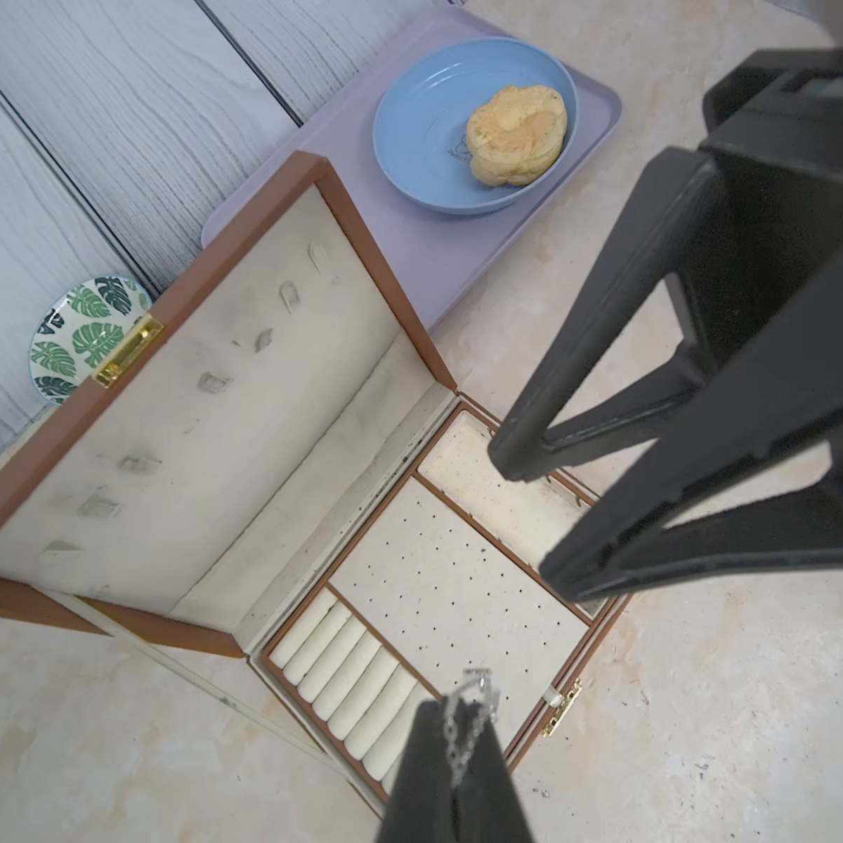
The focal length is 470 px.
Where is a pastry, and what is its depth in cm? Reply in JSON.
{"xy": [518, 136], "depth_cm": 42.4}
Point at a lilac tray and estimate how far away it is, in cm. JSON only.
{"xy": [402, 242], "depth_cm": 45.6}
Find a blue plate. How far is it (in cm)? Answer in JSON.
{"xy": [426, 146], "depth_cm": 48.3}
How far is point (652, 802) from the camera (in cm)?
30.7
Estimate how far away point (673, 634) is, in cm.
33.2
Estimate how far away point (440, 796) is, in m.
0.067
